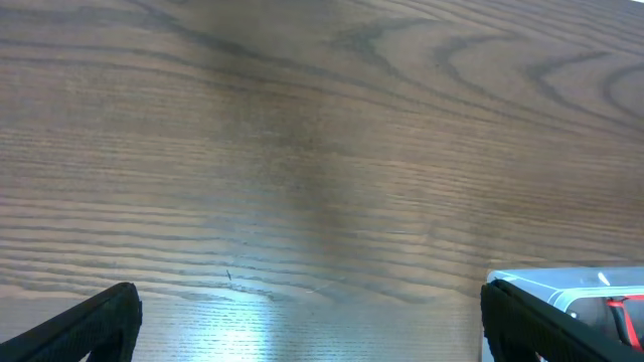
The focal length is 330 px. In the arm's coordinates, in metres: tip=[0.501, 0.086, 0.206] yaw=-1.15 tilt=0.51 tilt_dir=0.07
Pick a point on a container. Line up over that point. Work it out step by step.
Container: at (558, 285)
Where the gripper would land: (279, 222)
Gap right in the image ≈ 0.307 m
Gap up in the image ≈ -0.071 m
Image right, in the arm's axes = (cos(yaw), sin(yaw)) = (cos(-1.15), sin(-1.15)) = (0.408, -0.913)
Image up, in the arm's axes = (-sin(yaw), cos(yaw)) = (0.913, 0.408)
Move = gap right × image right + gap up × image up = 0.307 × (0.408, -0.913) + (-0.071) × (0.913, 0.408) = (0.060, -0.309) m
New position = tip + move = (0.501, 0.086) + (0.060, -0.309) = (0.561, -0.223) m
Length of the move = √(0.060² + (-0.309)²) = 0.315 m
Lined up before moving (within 0.02 m)? 0.315 ≥ 0.02, so no
